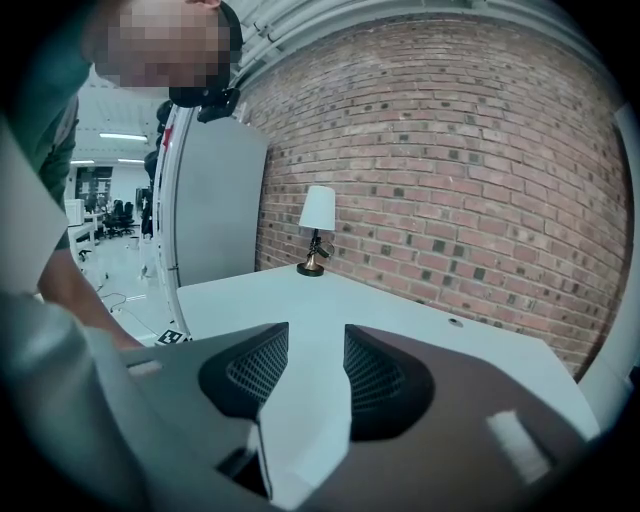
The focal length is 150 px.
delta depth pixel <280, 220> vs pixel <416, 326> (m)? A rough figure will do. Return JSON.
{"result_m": 0.55}
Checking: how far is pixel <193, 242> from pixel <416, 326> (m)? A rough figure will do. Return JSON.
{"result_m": 0.98}
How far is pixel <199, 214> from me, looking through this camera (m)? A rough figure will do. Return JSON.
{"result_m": 0.63}
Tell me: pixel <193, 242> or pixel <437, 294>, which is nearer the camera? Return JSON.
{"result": "pixel <437, 294>"}
